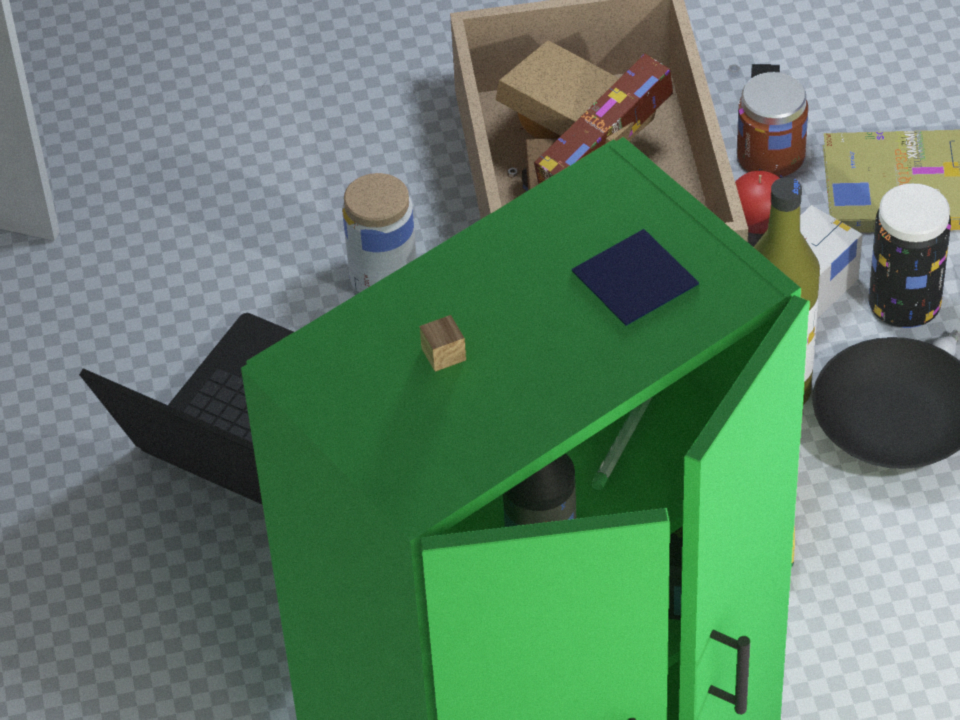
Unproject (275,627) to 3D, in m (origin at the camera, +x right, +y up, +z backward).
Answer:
(-0.202, -0.264, -2.918)

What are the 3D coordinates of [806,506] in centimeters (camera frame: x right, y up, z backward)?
(33.0, -14.8, -298.8)

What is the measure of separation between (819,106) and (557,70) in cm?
31.6

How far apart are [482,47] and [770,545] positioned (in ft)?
3.199

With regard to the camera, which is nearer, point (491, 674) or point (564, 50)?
point (491, 674)

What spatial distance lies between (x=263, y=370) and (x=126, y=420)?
2.203ft

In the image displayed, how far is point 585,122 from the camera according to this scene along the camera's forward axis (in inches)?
125.53

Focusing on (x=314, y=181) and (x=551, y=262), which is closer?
(x=551, y=262)

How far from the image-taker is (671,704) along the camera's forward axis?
111.17 inches

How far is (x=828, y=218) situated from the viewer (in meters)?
3.144

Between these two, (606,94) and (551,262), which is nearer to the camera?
(551,262)

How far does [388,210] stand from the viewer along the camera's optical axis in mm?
3098

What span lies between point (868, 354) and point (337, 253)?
0.592 meters

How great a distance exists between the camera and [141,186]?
3.314m

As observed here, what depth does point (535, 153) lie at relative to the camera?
3.227 metres

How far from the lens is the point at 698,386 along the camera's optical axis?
2561 mm

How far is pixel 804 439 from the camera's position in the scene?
9.986ft
